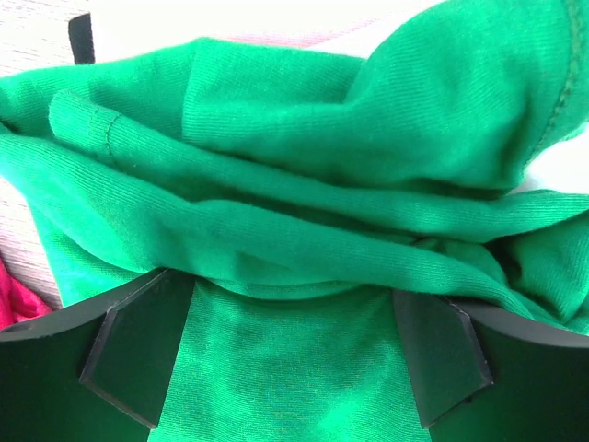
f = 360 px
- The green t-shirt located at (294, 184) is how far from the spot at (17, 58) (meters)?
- 0.184 meters.
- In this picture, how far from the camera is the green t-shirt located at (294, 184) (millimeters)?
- 112 millimeters.
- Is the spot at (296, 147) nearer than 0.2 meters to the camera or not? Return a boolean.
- True
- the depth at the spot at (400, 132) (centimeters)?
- 9.4 centimeters.
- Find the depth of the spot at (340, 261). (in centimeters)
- 10.3 centimeters.
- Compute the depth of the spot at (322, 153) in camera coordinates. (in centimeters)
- 10.5 centimeters.
